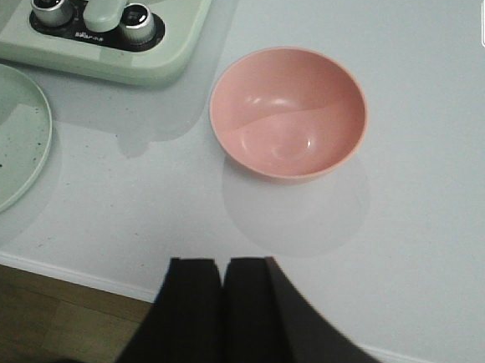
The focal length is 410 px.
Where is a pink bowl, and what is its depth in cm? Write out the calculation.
Pixel: (288, 108)
Opposite edges: (219, 78), (357, 147)
Size in the image = sqrt((357 - 219)**2 + (147 - 78)**2) = 154 px
True size ~ 13.6 cm
Depth = focal length * true size / size in the image = 410 * 13.6 / 154 = 36.2 cm
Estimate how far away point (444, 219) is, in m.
0.37
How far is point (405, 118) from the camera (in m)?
0.41
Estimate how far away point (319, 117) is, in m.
0.39
